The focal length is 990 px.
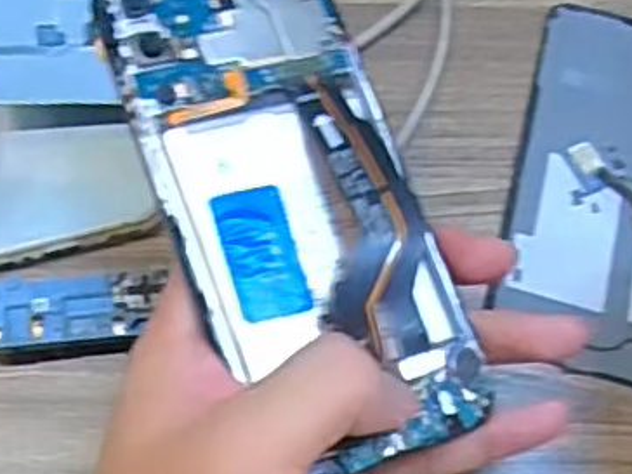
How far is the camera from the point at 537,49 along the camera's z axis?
15.54 inches

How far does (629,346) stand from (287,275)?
5.49 inches

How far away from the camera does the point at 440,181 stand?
364 mm

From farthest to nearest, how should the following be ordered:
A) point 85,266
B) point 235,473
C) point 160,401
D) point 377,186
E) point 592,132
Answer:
point 592,132, point 85,266, point 377,186, point 160,401, point 235,473

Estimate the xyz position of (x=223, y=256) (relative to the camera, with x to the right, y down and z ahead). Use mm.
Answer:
(-25, 5, 266)

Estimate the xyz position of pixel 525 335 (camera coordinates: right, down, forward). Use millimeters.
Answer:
(60, 28, 282)

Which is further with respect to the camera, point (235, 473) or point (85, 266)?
point (85, 266)

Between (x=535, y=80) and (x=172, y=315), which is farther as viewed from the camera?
(x=535, y=80)

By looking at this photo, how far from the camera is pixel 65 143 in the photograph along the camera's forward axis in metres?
0.354

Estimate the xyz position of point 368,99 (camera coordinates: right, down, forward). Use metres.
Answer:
(0.016, -0.041, 0.297)

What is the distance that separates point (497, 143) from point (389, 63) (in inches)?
2.04

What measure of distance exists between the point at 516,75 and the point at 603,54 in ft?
0.121

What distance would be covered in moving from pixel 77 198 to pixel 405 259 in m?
0.134

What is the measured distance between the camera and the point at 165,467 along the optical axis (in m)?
0.232

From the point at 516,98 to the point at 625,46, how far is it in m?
0.052

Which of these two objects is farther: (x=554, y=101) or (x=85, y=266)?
(x=554, y=101)

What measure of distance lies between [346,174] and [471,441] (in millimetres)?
84

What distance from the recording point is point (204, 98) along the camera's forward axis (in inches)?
11.10

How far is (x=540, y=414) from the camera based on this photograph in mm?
282

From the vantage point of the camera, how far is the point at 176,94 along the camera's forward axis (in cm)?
27.9

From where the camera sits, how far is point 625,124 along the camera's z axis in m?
0.381

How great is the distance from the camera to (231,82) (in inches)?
11.14

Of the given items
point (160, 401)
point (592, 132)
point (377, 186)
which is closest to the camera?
point (160, 401)
